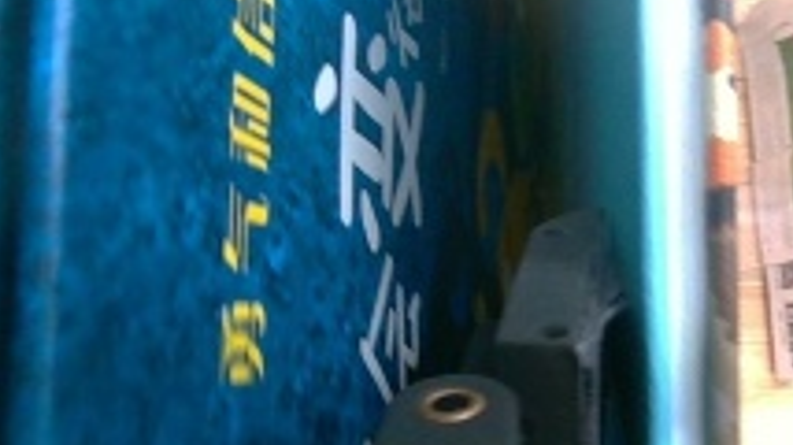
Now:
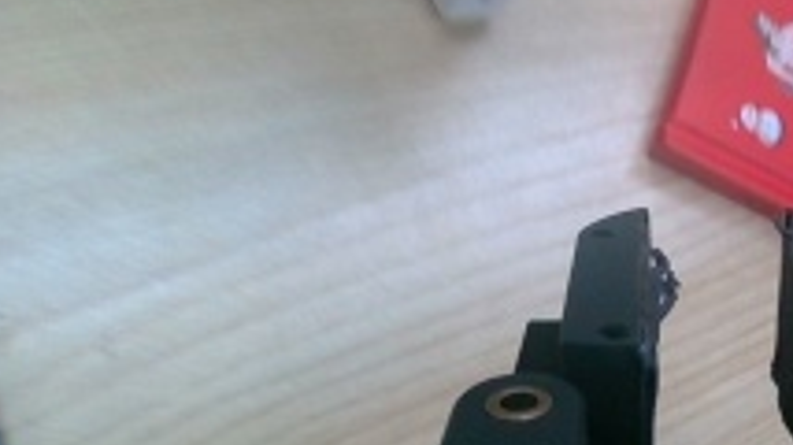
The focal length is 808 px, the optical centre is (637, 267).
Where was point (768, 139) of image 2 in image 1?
out of view
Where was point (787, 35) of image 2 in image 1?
out of view
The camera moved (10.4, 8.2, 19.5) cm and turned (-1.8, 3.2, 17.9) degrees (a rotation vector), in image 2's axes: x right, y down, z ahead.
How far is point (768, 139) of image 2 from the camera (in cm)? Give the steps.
Match in image 1: out of view, so can't triangulate
Depth by eye ≈ 22.2 cm
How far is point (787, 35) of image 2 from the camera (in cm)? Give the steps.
Match in image 1: out of view, so can't triangulate
Depth by eye ≈ 23.4 cm
